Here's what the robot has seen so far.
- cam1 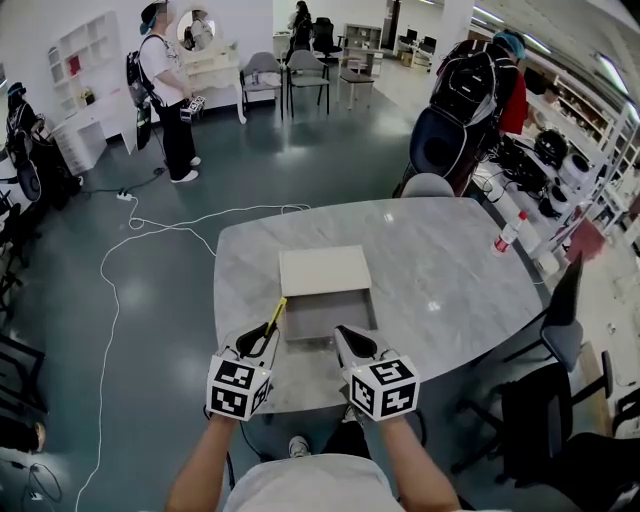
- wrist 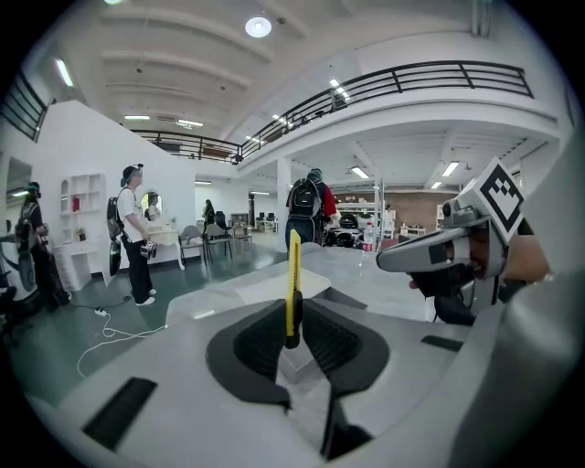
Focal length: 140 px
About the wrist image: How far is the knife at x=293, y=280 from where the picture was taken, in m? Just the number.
0.11

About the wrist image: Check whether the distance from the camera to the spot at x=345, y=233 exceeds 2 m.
yes

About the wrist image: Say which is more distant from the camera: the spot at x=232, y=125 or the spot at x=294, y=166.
spot at x=232, y=125

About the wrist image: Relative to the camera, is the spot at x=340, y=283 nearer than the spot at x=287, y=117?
yes

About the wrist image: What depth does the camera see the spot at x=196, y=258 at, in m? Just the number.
2.73

